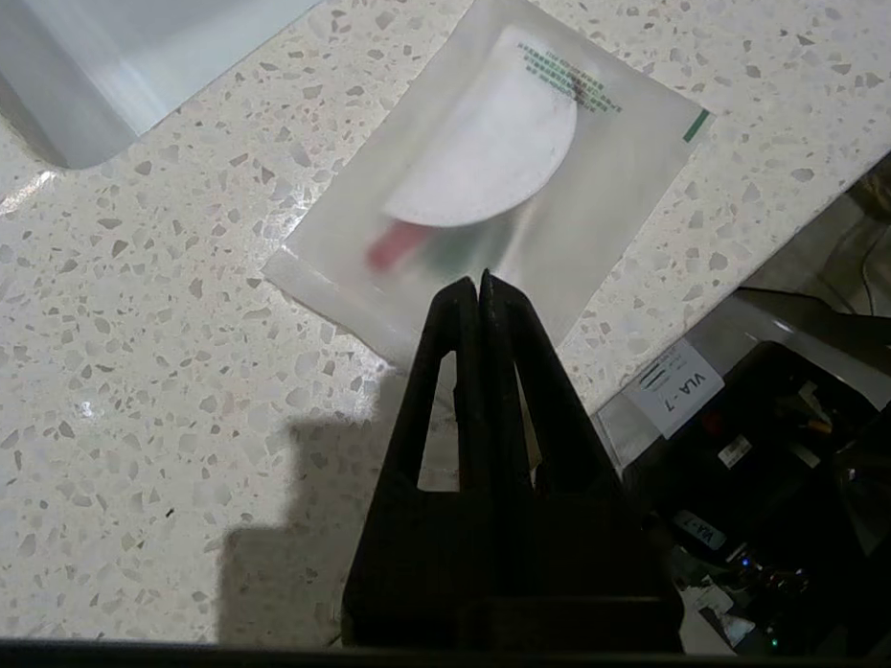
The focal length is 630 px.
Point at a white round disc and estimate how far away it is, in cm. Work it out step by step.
Pixel: (504, 160)
Endpoints: (447, 117), (544, 184)
Size in pixels = sqrt((544 - 447)^2 + (184 - 117)^2) = 118 px
Actual size: about 3.0 cm
Distance = focal length * actual size / size in pixels = 630 * 3.0 / 118 = 16.0 cm
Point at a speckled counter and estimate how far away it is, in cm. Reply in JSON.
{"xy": [52, 380], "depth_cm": 15.1}
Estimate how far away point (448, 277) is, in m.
0.154
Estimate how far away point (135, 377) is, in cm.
15.1
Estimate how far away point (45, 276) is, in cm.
15.5
